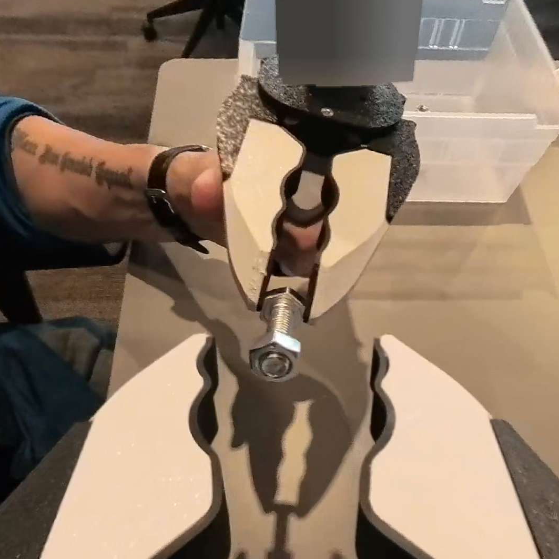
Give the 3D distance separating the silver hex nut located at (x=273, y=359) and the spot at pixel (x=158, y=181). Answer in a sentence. The spot at pixel (x=158, y=181) lies at a distance from the silver hex nut located at (x=273, y=359) of about 0.209 m.
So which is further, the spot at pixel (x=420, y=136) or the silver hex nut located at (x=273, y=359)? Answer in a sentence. When the spot at pixel (x=420, y=136) and the silver hex nut located at (x=273, y=359) are compared by camera distance, the farther is the spot at pixel (x=420, y=136).
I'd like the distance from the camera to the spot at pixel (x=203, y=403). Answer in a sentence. From the viewpoint of this photo, the spot at pixel (x=203, y=403) is 0.094 m away.
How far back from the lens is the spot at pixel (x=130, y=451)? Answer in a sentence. The photo places the spot at pixel (x=130, y=451) at a depth of 0.080 m.
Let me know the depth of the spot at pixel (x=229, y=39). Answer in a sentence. Looking through the camera, the spot at pixel (x=229, y=39) is about 2.299 m away.
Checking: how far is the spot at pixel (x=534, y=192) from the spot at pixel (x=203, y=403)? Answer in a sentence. From the spot at pixel (x=534, y=192) to the spot at pixel (x=203, y=403) it is 0.490 m.
